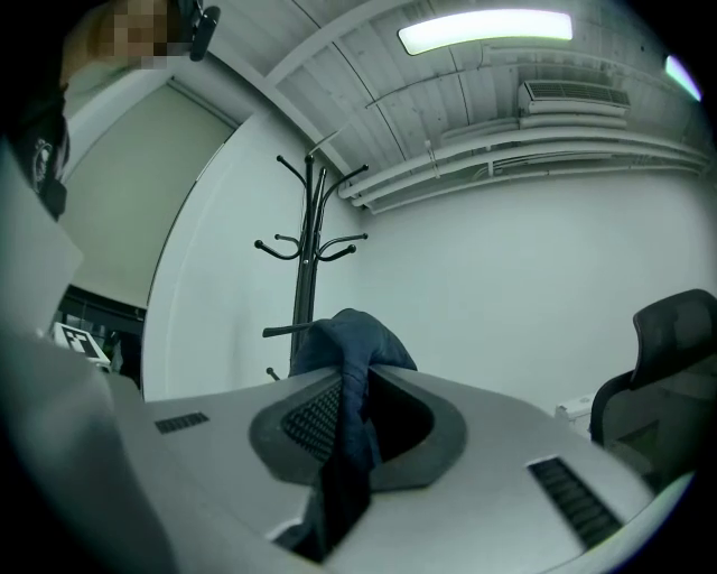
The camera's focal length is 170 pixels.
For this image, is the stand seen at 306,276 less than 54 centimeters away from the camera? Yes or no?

Yes

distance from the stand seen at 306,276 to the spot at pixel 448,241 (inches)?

Estimated: 54.3 inches.

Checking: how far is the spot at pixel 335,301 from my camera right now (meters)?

It's about 1.368 meters away.

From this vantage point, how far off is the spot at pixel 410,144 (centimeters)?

Roughly 138.3 centimeters from the viewpoint.

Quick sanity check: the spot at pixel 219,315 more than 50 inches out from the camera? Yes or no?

No

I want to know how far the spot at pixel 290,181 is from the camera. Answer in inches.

44.4 inches.

